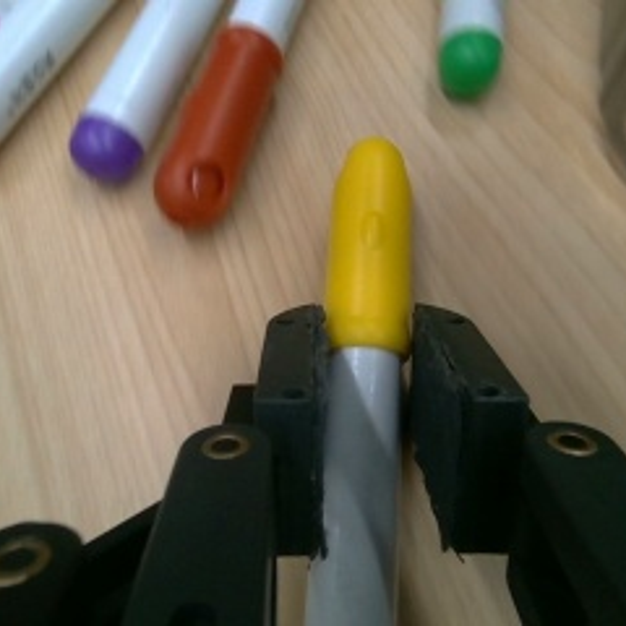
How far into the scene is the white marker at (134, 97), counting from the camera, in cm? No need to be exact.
12 centimeters.
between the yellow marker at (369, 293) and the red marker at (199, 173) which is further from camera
The red marker lies farther out.
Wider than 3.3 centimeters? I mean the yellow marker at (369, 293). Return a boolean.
False
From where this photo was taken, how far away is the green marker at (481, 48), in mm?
Around 126 millimeters.
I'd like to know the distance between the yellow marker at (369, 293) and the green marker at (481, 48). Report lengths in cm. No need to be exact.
Roughly 7 centimeters.
